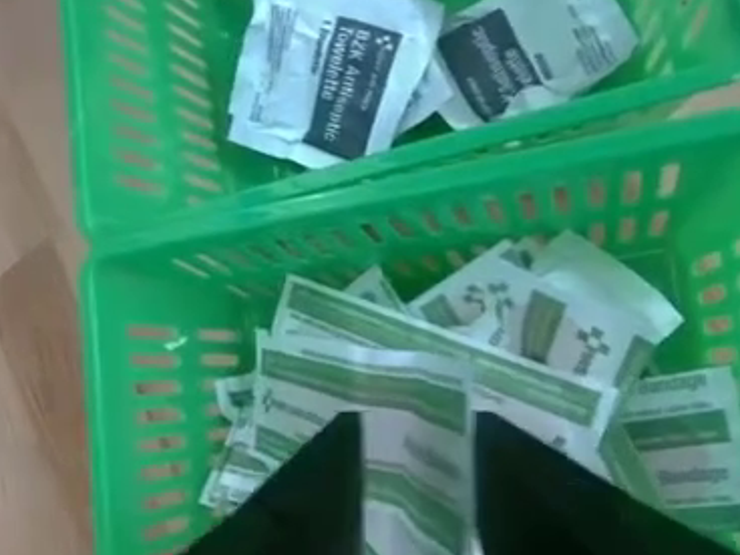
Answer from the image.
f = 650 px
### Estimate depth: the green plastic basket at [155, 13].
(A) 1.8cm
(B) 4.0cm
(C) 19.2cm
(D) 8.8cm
C

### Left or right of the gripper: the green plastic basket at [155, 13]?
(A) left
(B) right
A

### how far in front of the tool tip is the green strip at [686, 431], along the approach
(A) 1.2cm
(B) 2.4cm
B

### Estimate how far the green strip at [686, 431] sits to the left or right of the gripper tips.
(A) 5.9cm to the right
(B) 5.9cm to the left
A

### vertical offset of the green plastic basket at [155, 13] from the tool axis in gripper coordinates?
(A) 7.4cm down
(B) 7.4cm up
B

